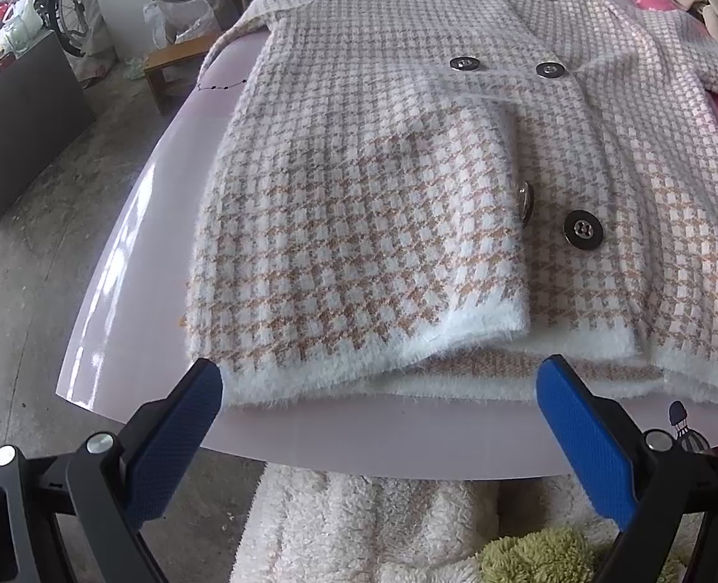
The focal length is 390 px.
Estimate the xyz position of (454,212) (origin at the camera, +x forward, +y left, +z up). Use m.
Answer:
(0.211, -0.053, 0.044)

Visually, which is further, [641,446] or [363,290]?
[363,290]

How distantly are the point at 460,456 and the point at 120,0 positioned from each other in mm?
1791

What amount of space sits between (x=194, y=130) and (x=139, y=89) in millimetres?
1244

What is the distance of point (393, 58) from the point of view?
0.31 metres

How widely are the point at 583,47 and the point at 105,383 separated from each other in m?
0.55

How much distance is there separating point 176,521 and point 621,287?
2.399 feet

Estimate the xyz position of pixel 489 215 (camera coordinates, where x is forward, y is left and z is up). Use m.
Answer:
(0.190, -0.066, 0.038)

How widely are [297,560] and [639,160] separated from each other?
0.37 m

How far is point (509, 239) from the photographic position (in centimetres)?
18.1

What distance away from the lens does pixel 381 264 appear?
0.21m

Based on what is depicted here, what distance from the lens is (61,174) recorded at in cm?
97.2

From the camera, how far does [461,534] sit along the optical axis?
7.05 inches

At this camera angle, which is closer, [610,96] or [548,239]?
[548,239]

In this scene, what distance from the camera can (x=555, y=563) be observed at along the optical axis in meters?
0.15

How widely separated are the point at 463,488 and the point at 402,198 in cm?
17.0

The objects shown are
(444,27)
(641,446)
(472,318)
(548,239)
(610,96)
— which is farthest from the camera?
(444,27)

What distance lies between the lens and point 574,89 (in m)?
0.27

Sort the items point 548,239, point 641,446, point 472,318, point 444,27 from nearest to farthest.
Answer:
point 641,446
point 472,318
point 548,239
point 444,27

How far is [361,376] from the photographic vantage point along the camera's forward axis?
0.624 feet

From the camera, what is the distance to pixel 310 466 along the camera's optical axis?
0.19 meters

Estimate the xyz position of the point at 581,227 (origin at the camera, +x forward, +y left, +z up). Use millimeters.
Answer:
(210, -135, 37)

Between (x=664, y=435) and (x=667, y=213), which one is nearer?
(x=664, y=435)
